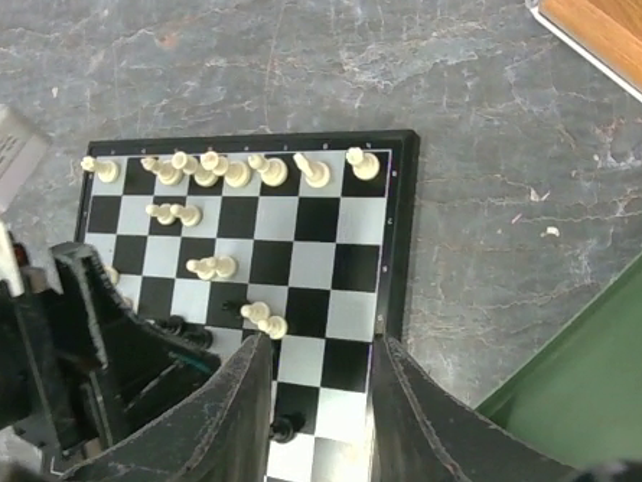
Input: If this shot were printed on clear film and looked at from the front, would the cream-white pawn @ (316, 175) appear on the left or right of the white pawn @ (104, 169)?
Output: right
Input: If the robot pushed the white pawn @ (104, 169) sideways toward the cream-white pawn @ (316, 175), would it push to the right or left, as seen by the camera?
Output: right
